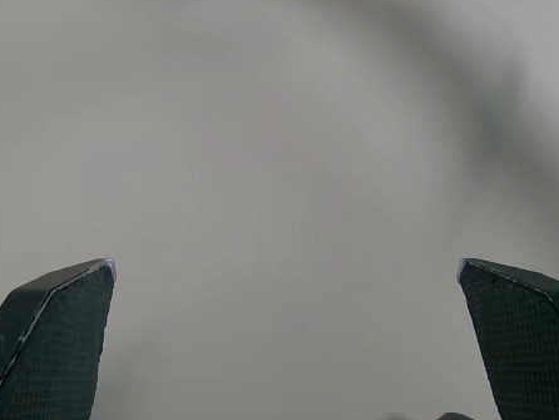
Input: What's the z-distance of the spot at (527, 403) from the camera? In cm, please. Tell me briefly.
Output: I'd estimate 7.9cm.
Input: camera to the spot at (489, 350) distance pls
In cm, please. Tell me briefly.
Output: The depth is 9.2cm.
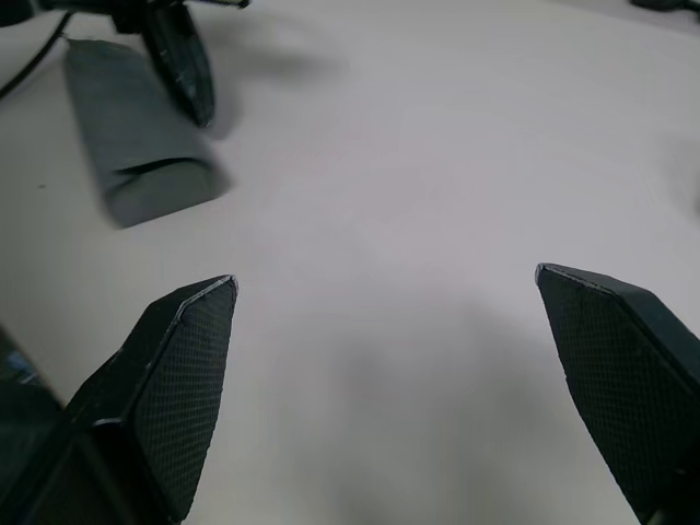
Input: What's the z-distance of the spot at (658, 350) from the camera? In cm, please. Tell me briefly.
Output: I'd estimate 6.3cm.
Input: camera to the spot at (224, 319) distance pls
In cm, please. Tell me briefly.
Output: The depth is 9.4cm.
